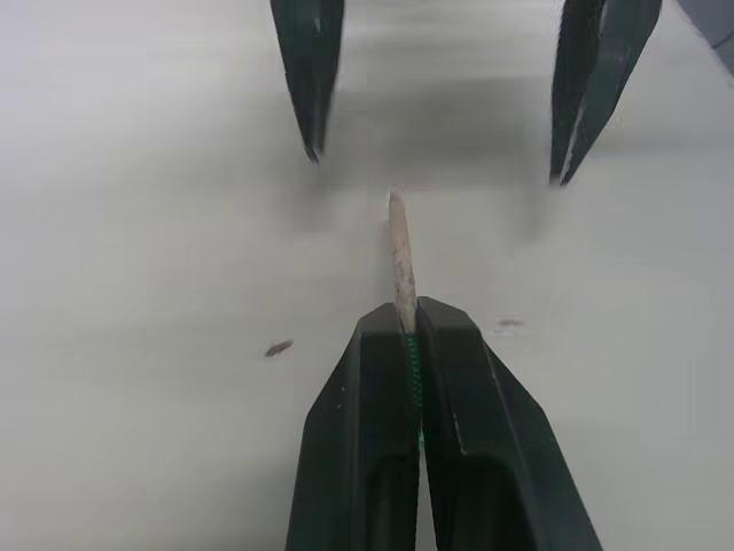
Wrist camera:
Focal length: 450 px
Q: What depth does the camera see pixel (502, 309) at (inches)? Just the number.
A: 4.8
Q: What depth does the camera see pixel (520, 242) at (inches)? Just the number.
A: 5.3
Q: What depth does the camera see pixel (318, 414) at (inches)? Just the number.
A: 2.7
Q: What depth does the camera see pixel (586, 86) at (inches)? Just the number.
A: 4.0
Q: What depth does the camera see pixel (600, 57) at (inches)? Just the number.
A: 3.9
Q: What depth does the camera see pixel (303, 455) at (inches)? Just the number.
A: 2.5
